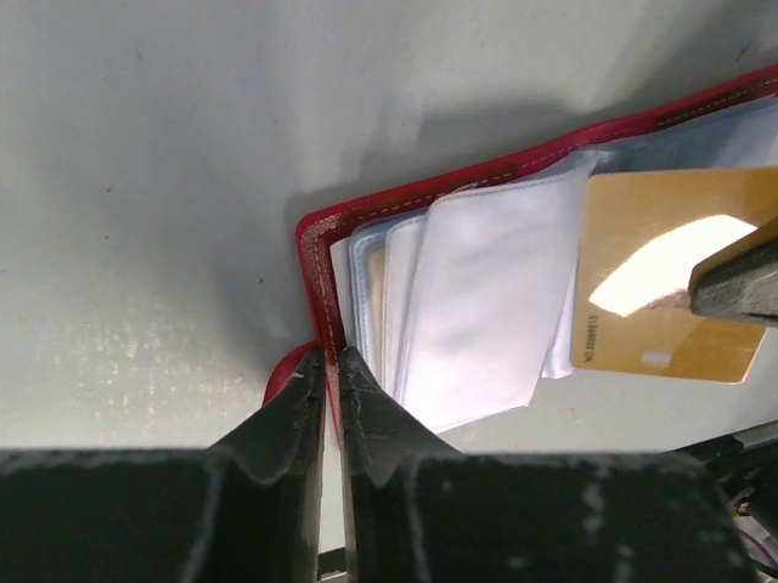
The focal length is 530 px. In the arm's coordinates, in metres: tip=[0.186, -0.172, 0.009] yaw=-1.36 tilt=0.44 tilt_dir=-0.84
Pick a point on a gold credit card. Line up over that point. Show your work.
Gold credit card: pixel (671, 221)
Where the gripper would land: (326, 350)
Gap right in the picture ≈ 0.091 m
Gap up in the picture ≈ 0.036 m
Picture right, in the arm's axes = (cos(yaw), sin(yaw)) = (cos(-1.36), sin(-1.36)) = (0.209, -0.978)
Picture up, in the arm's axes = (-sin(yaw), cos(yaw)) = (0.978, 0.209)
Move = gap right × picture right + gap up × picture up = 0.091 × (0.209, -0.978) + 0.036 × (0.978, 0.209) = (0.054, -0.081) m
Goal = tip + move = (0.186, -0.172) + (0.054, -0.081) = (0.240, -0.253) m
Length of the move = √(0.054² + (-0.081)²) = 0.097 m
Lined up already (within 0.02 m)? 0.097 ≥ 0.02, so no
